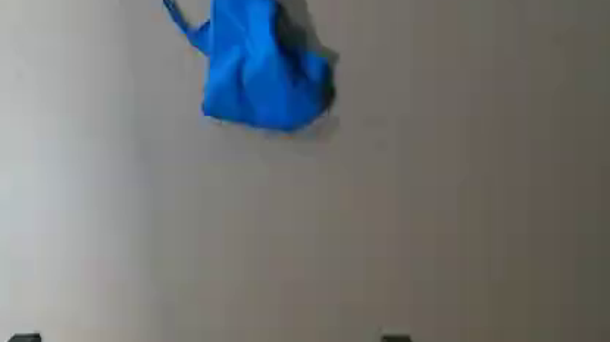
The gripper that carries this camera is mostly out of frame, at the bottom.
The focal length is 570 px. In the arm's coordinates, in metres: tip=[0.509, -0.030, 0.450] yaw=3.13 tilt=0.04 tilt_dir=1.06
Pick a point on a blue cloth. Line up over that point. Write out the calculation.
Blue cloth: at (266, 84)
Where the gripper would land: (248, 130)
Gap right in the image ~ 0.018 m
Gap up in the image ~ 0.050 m
Image right, in the arm's axes = (cos(yaw), sin(yaw)) = (cos(3.13), sin(3.13)) = (-1.000, 0.012)
Image up, in the arm's axes = (-sin(yaw), cos(yaw)) = (-0.012, -1.000)
Move = gap right * image right + gap up * image up = 0.018 * (-1.000, 0.012) + 0.050 * (-0.012, -1.000) = (-0.019, -0.050) m
Target = tip + move = (0.509, -0.030) + (-0.019, -0.050) = (0.490, -0.080) m
Distance to move = sqrt((-0.019)**2 + (-0.050)**2) = 0.053 m
Already lined up (within 0.02 m)? 0.053 >= 0.02, so no
